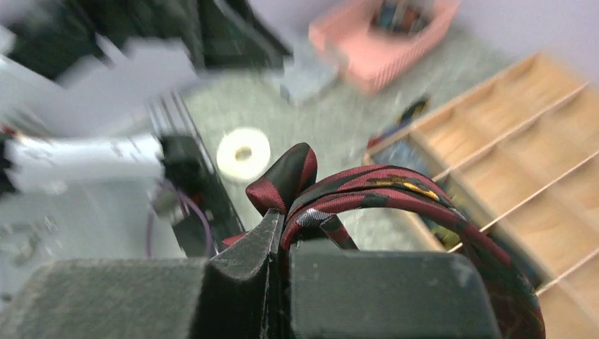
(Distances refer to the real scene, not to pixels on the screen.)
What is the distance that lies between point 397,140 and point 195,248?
41.9 cm

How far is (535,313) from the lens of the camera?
0.106 meters

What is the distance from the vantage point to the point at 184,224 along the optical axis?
59.5 cm

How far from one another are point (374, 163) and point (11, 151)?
0.538 meters

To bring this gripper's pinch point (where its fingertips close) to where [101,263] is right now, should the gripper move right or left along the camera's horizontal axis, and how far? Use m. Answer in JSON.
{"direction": "left", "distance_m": 0.017}

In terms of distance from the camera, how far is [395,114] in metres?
0.634

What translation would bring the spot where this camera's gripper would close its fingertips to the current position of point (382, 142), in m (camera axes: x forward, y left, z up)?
(0.398, -0.144, 0.065)

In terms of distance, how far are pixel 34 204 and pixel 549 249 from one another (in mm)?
1010

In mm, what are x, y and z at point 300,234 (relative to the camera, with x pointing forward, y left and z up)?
(97, 1, -21)

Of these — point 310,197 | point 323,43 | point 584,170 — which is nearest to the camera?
point 310,197

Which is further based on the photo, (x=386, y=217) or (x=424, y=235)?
(x=386, y=217)

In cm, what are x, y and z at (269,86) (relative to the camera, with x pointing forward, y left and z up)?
(71.9, 8.3, 19.1)

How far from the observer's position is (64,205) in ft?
2.176

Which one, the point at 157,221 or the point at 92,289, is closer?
the point at 92,289

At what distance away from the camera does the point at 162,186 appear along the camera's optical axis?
63.4 centimetres

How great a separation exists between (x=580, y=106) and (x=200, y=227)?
74.5 centimetres

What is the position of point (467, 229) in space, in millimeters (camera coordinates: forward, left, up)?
(101, -54, -20)

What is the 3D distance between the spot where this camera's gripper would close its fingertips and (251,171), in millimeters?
486

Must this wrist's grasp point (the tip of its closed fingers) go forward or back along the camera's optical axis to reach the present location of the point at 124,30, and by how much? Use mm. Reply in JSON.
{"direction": "forward", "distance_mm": 154}

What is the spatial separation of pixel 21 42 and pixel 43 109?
1.611ft

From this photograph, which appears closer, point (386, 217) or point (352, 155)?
point (386, 217)

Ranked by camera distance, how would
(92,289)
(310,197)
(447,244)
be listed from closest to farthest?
(92,289) < (310,197) < (447,244)

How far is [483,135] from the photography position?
0.571 m

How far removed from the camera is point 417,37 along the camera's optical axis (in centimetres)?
70.7

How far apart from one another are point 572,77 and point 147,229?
34.97 inches

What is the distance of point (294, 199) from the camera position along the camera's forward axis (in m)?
0.128

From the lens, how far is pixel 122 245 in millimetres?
600
